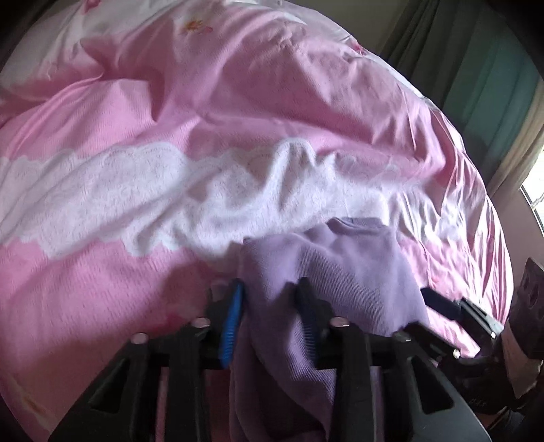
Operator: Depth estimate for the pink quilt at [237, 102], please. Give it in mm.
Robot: About 236 mm
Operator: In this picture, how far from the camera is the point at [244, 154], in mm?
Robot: About 205 mm
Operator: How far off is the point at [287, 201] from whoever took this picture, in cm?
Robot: About 21.1 cm
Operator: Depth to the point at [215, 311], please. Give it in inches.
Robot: About 3.5 in
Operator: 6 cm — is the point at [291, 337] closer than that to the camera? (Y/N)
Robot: N
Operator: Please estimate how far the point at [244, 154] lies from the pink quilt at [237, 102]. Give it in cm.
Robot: About 9.6 cm
